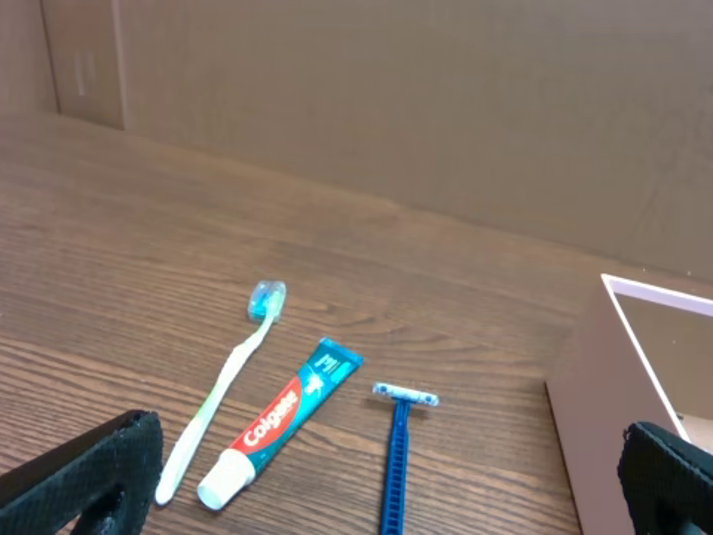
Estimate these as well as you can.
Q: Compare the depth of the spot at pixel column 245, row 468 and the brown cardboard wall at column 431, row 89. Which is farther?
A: the brown cardboard wall at column 431, row 89
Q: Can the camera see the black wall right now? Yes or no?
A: no
